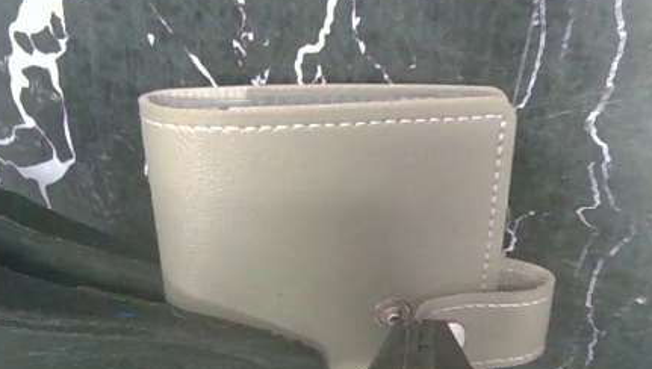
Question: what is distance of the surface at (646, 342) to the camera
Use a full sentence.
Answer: By my estimate, the surface at (646, 342) is 0.155 meters from the camera.

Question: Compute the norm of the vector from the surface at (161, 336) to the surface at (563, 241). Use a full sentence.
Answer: The vector from the surface at (161, 336) to the surface at (563, 241) has a length of 0.095 meters.

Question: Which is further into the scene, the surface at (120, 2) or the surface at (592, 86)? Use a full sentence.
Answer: Out of the surface at (120, 2) and the surface at (592, 86), the one further from the camera is the surface at (120, 2).

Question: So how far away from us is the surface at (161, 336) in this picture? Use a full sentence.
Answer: The surface at (161, 336) appears at a camera distance of 0.139 meters.

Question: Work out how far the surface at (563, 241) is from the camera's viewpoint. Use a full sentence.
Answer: The camera depth at the surface at (563, 241) is 0.154 meters.

